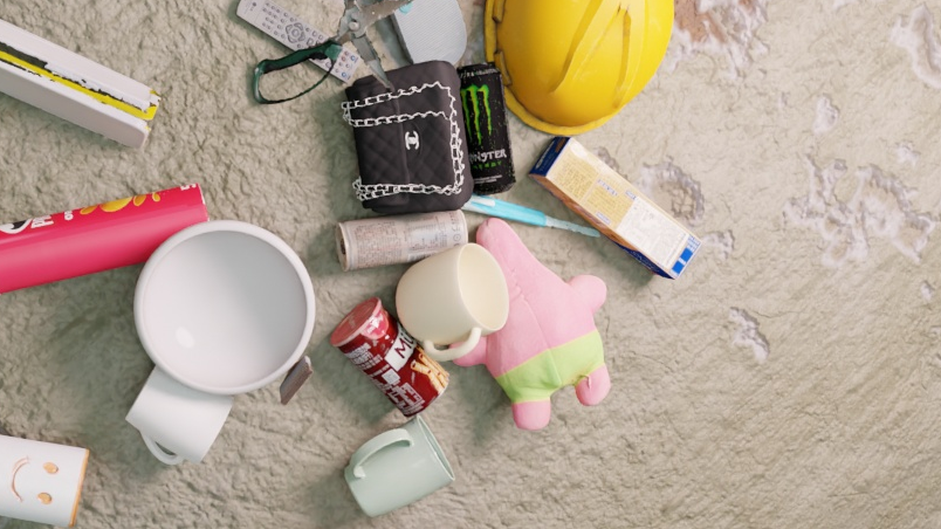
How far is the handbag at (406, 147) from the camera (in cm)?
110.2
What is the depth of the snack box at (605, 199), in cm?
120.5
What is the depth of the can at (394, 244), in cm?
115.6
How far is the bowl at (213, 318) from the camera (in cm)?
108.0
